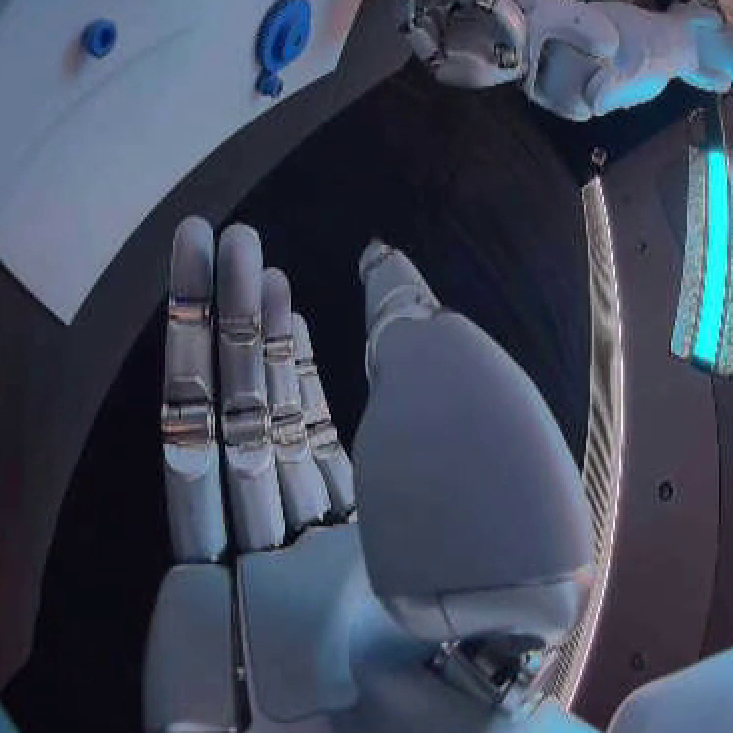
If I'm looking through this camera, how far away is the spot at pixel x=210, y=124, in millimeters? Around 169 mm.
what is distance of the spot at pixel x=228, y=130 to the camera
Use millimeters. Maybe 195 mm.
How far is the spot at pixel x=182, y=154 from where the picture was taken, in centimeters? Close to 16.1 cm.
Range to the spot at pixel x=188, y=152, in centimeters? It's 16.6 cm away.
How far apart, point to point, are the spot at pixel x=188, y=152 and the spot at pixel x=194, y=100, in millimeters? 39 mm or so.
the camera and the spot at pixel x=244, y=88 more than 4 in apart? yes
